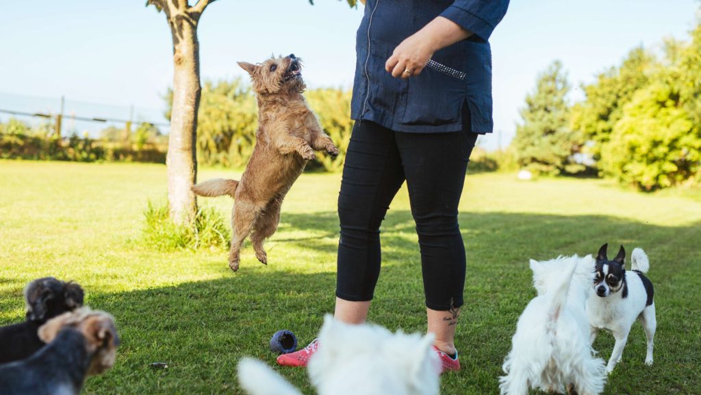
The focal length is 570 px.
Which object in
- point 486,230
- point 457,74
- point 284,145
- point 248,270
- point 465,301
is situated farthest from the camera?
point 486,230

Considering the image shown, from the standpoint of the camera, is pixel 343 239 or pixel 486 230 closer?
pixel 343 239

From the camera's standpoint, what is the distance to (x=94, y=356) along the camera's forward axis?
5.54 ft

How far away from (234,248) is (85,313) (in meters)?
1.90

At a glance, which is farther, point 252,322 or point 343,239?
point 252,322

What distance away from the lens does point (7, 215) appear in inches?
339

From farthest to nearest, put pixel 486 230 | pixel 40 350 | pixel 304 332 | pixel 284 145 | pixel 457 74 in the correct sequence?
1. pixel 486 230
2. pixel 304 332
3. pixel 284 145
4. pixel 457 74
5. pixel 40 350

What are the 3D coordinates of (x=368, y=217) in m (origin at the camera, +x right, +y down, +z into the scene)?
(0.09, 0.10, 2.87)

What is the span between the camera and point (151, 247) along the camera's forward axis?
21.6ft

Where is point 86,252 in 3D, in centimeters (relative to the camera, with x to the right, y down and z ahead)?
(-290, 61, 625)

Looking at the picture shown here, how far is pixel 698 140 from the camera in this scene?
65.6 feet

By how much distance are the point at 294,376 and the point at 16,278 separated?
10.7 feet

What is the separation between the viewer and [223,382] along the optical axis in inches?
110

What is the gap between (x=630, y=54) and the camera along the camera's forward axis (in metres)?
30.0

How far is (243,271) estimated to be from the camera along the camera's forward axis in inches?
224

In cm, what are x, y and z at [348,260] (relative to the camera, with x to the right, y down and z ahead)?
(-1, 32, 292)

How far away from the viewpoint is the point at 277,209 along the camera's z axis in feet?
11.9

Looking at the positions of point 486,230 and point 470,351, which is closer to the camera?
point 470,351

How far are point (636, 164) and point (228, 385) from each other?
22.3 m

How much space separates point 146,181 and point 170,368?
602 inches

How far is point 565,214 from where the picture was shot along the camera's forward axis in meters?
13.3

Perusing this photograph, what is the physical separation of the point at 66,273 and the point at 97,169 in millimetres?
17465

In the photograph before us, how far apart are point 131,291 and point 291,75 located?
2.40 m
